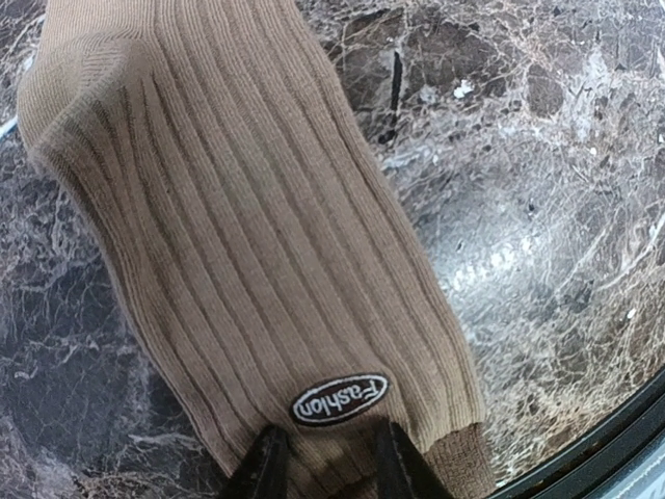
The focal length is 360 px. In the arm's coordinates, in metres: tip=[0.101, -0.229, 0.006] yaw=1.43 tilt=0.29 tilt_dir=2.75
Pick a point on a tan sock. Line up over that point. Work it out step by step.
Tan sock: pixel (192, 122)
Spot straight below the gripper: (332, 439)
Gap right in the image ≈ -0.034 m
Gap up in the image ≈ 0.087 m
Image right, in the arm's axes = (cos(yaw), sin(yaw)) = (cos(1.43), sin(1.43)) = (0.140, 0.990)
Image up, in the arm's axes = (-sin(yaw), cos(yaw)) = (-0.990, 0.140)
Move = gap right * image right + gap up * image up = -0.034 * (0.140, 0.990) + 0.087 * (-0.990, 0.140) = (-0.091, -0.021) m
New position = tip + move = (0.101, -0.229) + (-0.091, -0.021) = (0.010, -0.250) m
Distance to move = sqrt((-0.091)^2 + (-0.021)^2) = 0.093 m
Lined up before the move (within 0.02 m)? 0.093 >= 0.02, so no
